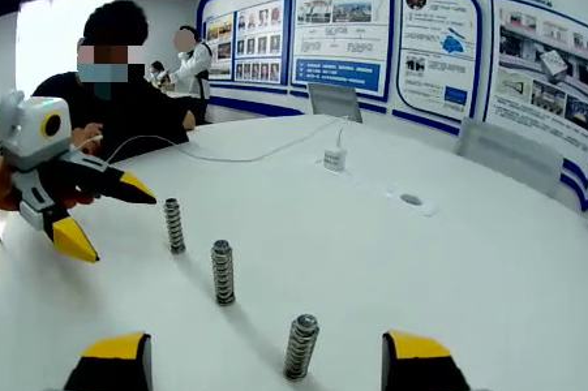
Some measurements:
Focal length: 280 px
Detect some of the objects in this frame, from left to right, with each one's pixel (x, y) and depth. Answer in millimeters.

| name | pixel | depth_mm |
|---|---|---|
| metal spring bolt | [172, 217] | 255 |
| white wall poster | [219, 30] | 3508 |
| metal spring bolt | [222, 263] | 199 |
| white wall poster | [260, 33] | 2894 |
| metal spring bolt | [305, 329] | 132 |
| white office chair | [325, 99] | 1524 |
| white power adapter | [334, 159] | 498 |

